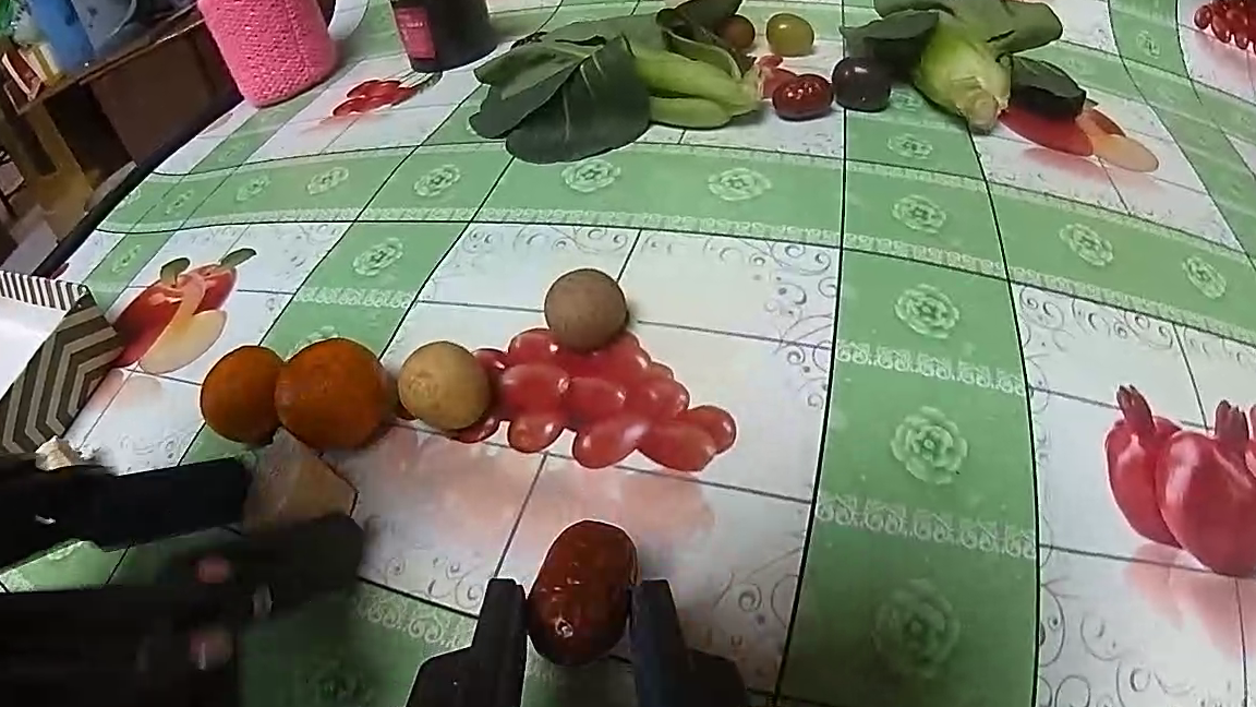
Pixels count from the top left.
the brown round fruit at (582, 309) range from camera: 7.0 inches
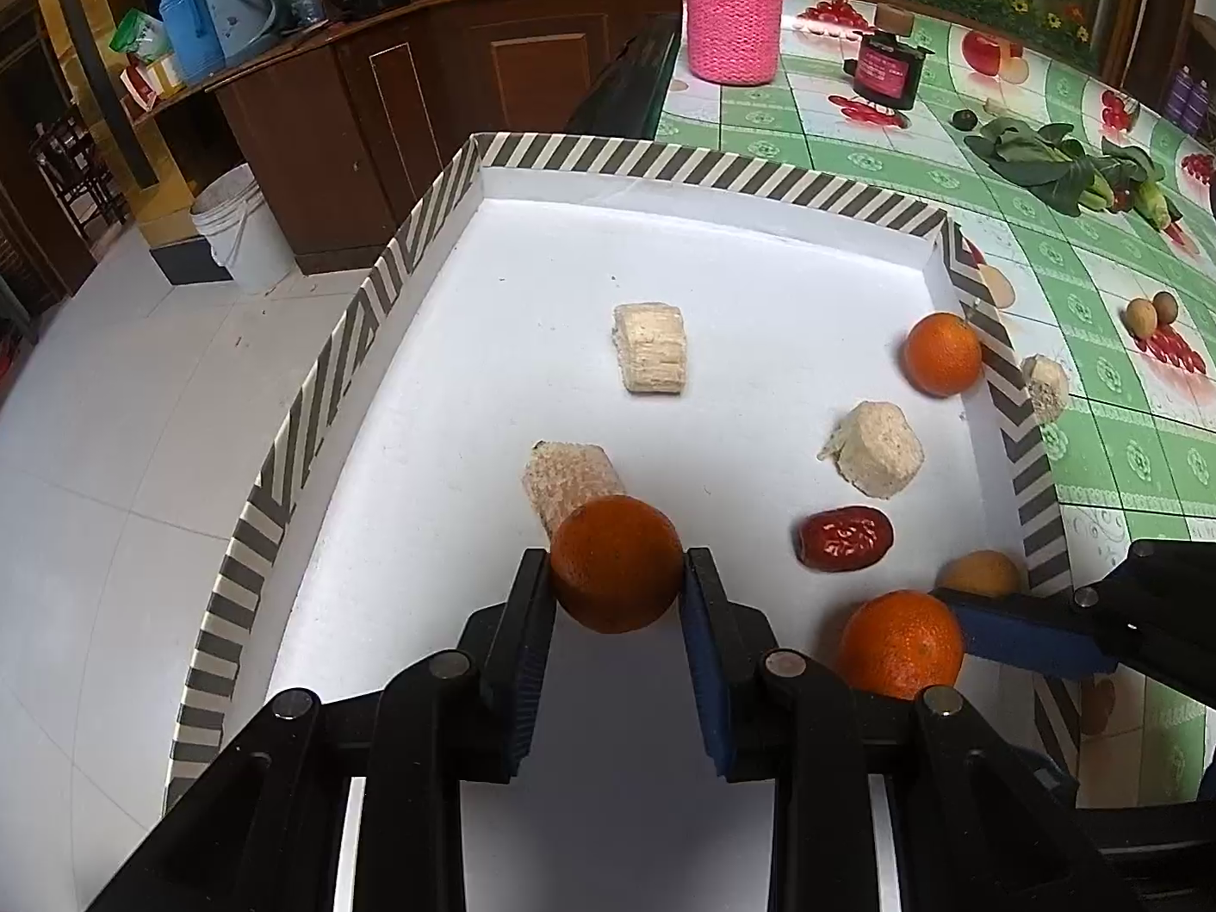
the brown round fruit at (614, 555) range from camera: 4.2 inches
